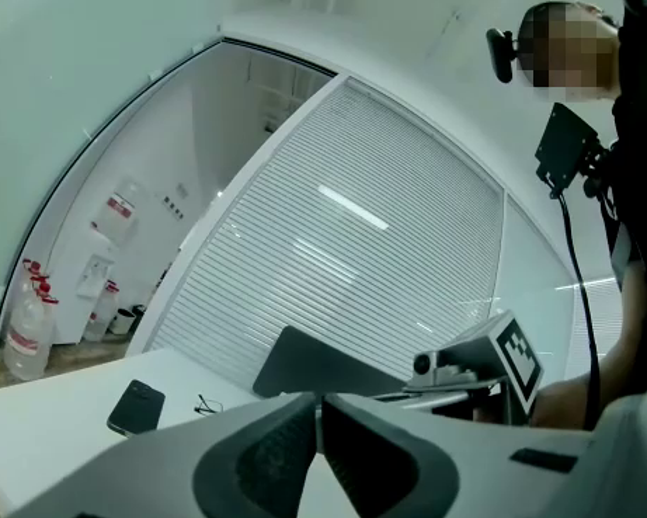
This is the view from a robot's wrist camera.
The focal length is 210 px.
Let me know the depth of the point at (491,274).
(A) 49.9 centimeters
(B) 13.7 centimeters
(C) 95.3 centimeters
(D) 26.1 centimeters
=> C
Depth reading at the point at (135,348)?
(A) 50.3 centimeters
(B) 35.8 centimeters
(C) 70.6 centimeters
=> A
Please compute the straight-line distance between the point at (501,194) and the point at (428,148).
(A) 237.4 centimeters
(B) 62.4 centimeters
(C) 463.0 centimeters
(D) 121.7 centimeters
=> B
Which of these two is further from the camera: the point at (501,194), the point at (336,315)?
(A) the point at (501,194)
(B) the point at (336,315)
=> A
Distance of the point at (428,148) from the lens?
(A) 190.2 centimeters
(B) 332.8 centimeters
(C) 108.7 centimeters
=> C
Range to the point at (143,322)?
(A) 26.9 centimeters
(B) 53.6 centimeters
=> B
how far the point at (277,353) from the point at (336,315)
(A) 24.2 centimeters
(B) 53.3 centimeters
=> A
What's the camera depth reading for the point at (277,353)?
(A) 27.7 centimeters
(B) 58.7 centimeters
=> B
